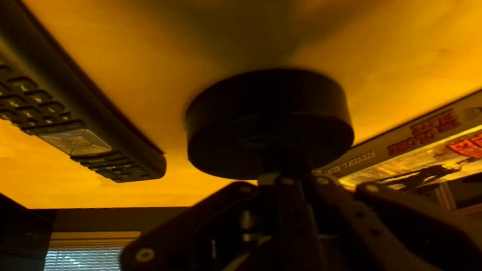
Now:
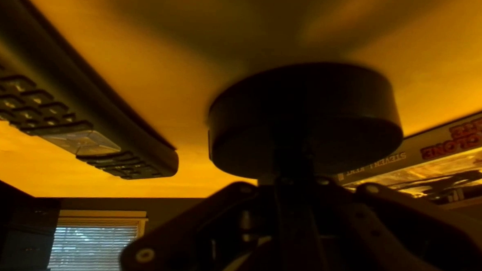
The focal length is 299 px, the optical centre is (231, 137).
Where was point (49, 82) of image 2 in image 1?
[49, 83]
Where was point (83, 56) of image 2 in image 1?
[78, 63]
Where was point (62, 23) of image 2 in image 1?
[61, 34]
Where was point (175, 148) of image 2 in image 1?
[163, 152]
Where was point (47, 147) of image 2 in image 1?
[42, 153]
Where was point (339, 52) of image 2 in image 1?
[298, 56]
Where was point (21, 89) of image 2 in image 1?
[25, 89]
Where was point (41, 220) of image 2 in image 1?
[32, 242]
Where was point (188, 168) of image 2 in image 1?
[175, 172]
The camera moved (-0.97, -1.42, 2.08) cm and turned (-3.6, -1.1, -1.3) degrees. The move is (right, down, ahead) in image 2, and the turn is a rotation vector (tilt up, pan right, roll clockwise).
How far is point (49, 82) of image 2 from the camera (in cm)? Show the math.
Same point in image 1: (49, 83)
Lens distortion: small
Without the rotation = (49, 83) rotated by (3.6, 1.1, 1.3) degrees = (56, 60)
Parallax in y = 60 - 82 = -22 px
Pixels from centre = 60 - 137 = -77 px
Depth = (focal length * move down - pixels from centre * move ahead) / parallax = (299 * (-1.42) - (-77) * 2.08) / (-22) = (-424.58 - (-160.16)) / (-22) = -264.42 / (-22) = 12.0 cm
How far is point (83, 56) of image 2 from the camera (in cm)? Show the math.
Same point in image 1: (78, 63)
Lens distortion: small
Without the rotation = (78, 63) rotated by (3.6, 1.1, 1.3) degrees = (84, 40)
Parallax in y = 40 - 56 = -16 px
Pixels from centre = 40 - 137 = -97 px
Depth = (focal length * move down - pixels from centre * move ahead) / parallax = (299 * (-1.42) - (-97) * 2.08) / (-16) = (-424.58 - (-201.76)) / (-16) = -222.82 / (-16) = 13.9 cm
